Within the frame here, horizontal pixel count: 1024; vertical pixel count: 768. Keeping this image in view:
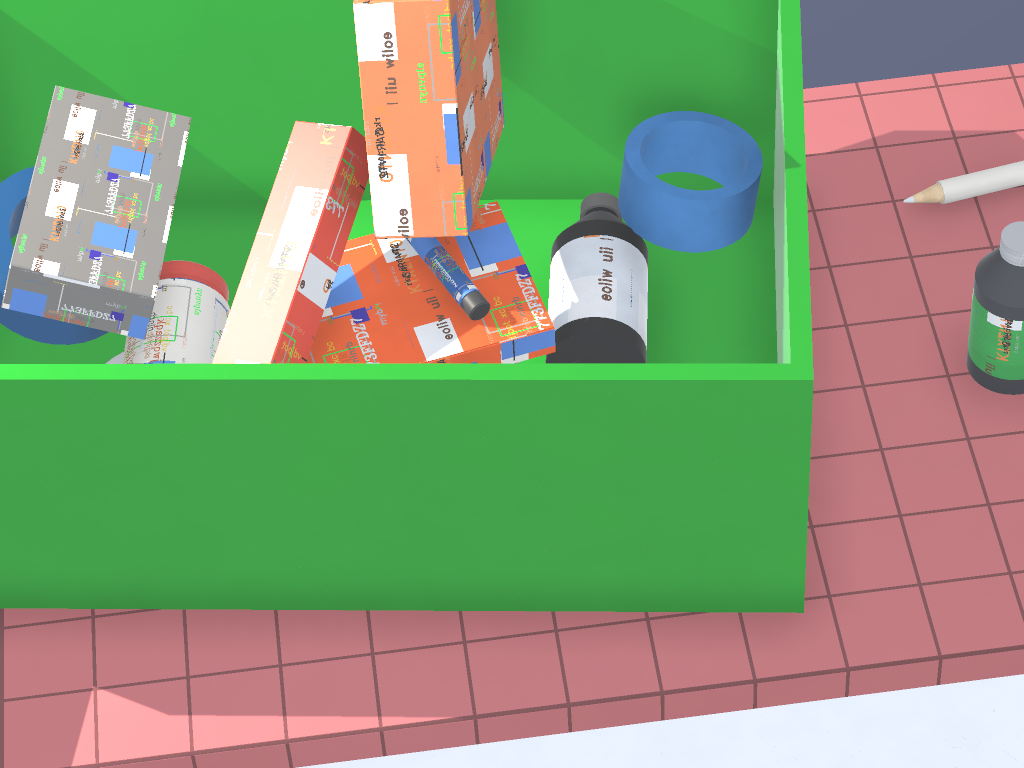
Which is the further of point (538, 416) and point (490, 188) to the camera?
point (490, 188)

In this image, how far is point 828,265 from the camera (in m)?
2.076

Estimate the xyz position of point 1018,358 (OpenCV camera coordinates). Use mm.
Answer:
(344, -17, 1955)

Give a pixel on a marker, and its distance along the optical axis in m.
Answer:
[451, 276], 1.853 m

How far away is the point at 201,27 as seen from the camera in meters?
2.027

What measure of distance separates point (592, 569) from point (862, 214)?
41.9cm

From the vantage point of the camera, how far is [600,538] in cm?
181.5

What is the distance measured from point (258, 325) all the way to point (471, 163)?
175 millimetres

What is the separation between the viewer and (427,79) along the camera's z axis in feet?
5.845

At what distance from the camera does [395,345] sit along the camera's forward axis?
6.031ft

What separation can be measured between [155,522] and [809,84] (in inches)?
31.90

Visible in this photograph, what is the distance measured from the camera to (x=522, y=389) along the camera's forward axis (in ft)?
5.634

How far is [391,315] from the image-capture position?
1.855 m

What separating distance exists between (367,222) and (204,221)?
122mm

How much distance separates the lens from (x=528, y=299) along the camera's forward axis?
185.9 centimetres

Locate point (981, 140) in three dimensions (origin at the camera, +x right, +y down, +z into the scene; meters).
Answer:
(0.352, -0.183, 2.159)

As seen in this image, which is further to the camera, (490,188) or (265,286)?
(490,188)

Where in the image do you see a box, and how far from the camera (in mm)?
(98, 213), 1848 mm

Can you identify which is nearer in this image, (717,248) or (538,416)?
(538,416)
